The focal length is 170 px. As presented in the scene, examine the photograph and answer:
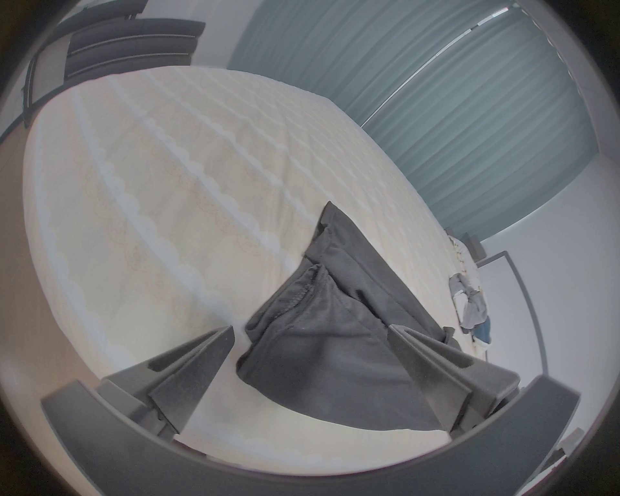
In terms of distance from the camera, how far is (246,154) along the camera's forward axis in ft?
0.658

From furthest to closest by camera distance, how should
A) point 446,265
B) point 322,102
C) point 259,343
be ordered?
point 322,102 > point 446,265 > point 259,343

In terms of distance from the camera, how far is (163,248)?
103 millimetres

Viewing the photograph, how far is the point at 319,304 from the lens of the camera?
156 mm

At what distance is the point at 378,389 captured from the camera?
0.144 m

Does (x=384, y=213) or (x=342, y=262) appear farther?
(x=384, y=213)

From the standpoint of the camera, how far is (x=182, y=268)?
0.107 metres

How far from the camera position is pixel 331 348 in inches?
5.43

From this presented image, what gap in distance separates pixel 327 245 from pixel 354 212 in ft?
0.448

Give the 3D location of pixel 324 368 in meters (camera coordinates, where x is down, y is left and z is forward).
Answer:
(0.103, -0.013, 0.124)

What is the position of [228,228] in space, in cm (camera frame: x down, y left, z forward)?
(-1.8, 7.4, 14.5)

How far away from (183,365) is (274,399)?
81 mm

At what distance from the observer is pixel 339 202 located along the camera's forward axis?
282 mm

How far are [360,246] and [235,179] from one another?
0.187m

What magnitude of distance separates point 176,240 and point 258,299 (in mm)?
83

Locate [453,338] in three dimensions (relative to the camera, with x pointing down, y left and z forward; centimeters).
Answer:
(24.5, -39.1, 32.9)

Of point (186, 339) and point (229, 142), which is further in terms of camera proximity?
point (229, 142)

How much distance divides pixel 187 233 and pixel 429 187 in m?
1.811

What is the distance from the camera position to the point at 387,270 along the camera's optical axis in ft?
0.826

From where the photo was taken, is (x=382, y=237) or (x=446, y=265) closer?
(x=382, y=237)

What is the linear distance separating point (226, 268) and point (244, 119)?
0.883ft

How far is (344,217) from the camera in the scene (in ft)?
0.773

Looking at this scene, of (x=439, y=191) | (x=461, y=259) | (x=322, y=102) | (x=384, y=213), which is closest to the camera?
(x=384, y=213)
